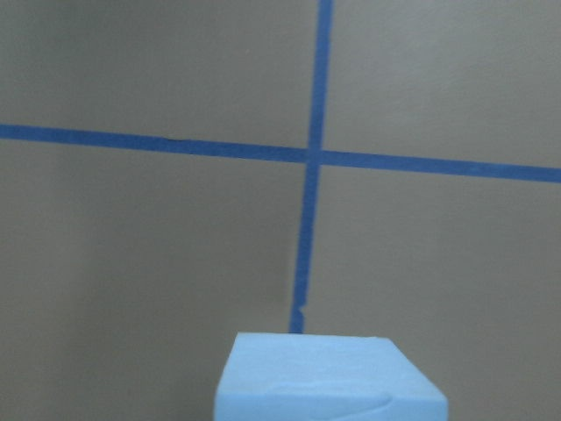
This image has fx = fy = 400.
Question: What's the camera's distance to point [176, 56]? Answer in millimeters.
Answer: 290 millimeters, roughly.

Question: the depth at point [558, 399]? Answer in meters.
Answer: Its depth is about 0.277 meters.

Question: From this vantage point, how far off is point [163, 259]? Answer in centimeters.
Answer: About 28.4 centimeters from the camera.

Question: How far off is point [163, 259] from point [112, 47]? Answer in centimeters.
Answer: My estimate is 15.6 centimeters.

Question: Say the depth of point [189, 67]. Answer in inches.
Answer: Around 11.4 inches.

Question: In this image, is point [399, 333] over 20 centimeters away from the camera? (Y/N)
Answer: Y.

